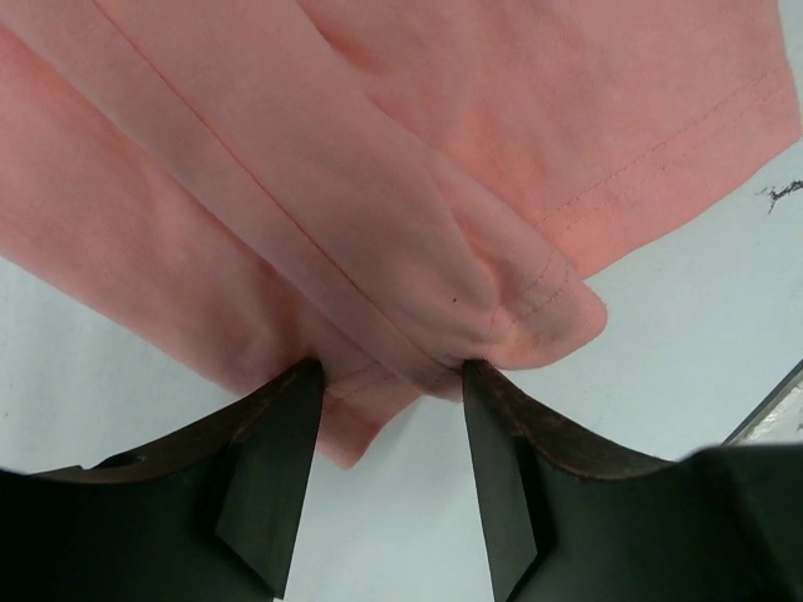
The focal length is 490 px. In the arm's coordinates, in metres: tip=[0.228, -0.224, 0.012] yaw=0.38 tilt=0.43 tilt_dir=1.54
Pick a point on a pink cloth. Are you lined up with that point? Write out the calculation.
Pink cloth: pixel (383, 188)
Where the gripper would land: (385, 361)
Error right in the picture ~ -0.001 m
Error up in the picture ~ 0.056 m
Picture right, in the arm's axes = (cos(yaw), sin(yaw)) = (cos(0.38), sin(0.38)) = (0.929, 0.371)
Picture up, in the arm's axes = (-sin(yaw), cos(yaw)) = (-0.371, 0.929)
Move = error right * picture right + error up * picture up = -0.001 * (0.929, 0.371) + 0.056 * (-0.371, 0.929) = (-0.022, 0.052) m
Target = tip + move = (0.228, -0.224) + (-0.022, 0.052) = (0.206, -0.172) m
Length of the move = sqrt((-0.022)**2 + 0.052**2) = 0.056 m
Lined up (within 0.02 m)? 0.056 >= 0.02, so no
